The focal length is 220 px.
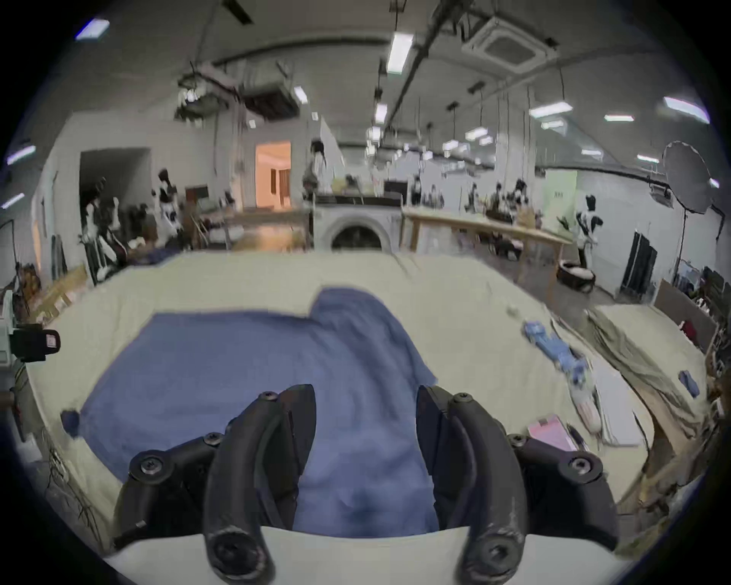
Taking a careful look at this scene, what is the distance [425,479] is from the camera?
18.6 cm

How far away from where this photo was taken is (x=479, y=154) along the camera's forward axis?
5.904 metres

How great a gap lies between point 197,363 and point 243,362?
3.90 inches

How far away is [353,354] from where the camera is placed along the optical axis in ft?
1.255

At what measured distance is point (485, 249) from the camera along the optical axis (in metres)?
4.065

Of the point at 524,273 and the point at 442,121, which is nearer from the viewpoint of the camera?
the point at 524,273

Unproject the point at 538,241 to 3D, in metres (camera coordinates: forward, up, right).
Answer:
(1.407, 0.427, 1.458)

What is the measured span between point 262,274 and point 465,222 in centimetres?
132.1

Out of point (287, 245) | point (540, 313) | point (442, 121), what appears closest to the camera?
point (540, 313)

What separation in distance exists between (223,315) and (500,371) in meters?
0.611

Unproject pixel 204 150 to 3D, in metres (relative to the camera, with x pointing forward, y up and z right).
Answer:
(3.923, 3.828, -4.340)

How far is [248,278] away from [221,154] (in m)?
6.252

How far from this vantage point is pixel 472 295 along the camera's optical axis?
0.637 m

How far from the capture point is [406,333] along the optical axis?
42.6cm

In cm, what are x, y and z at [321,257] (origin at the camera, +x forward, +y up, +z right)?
(90.6, 14.9, -18.6)

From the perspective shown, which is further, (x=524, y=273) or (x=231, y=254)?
(x=524, y=273)

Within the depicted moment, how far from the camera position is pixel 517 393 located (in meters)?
0.294

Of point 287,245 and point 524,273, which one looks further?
point 524,273

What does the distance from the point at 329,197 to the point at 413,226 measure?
24.14 inches

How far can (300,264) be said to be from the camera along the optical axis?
2.696ft

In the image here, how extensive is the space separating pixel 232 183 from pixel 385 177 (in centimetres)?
518.8

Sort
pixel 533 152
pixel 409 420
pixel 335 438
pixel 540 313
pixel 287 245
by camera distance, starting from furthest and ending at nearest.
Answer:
pixel 533 152 > pixel 287 245 > pixel 540 313 > pixel 409 420 > pixel 335 438

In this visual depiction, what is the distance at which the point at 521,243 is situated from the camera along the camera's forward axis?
11.449ft
